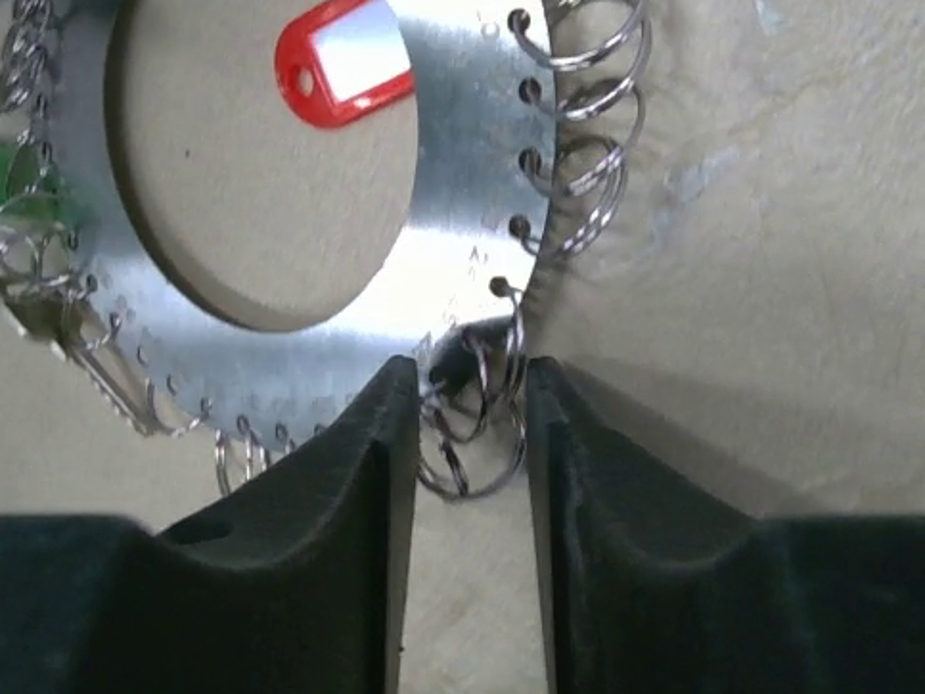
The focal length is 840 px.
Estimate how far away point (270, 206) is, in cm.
17.8
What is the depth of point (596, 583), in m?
0.069
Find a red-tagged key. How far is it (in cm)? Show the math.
Position in the image: (343, 73)
Edges: (315, 8), (366, 111)
Span in the image = sqrt((366 - 315)**2 + (111 - 8)**2) = 115 px
Real span ~ 2.2 cm
Distance from the camera = focal length * real span / span in the image = 840 * 2.2 / 115 = 16.1 cm
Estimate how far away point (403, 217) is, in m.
0.162
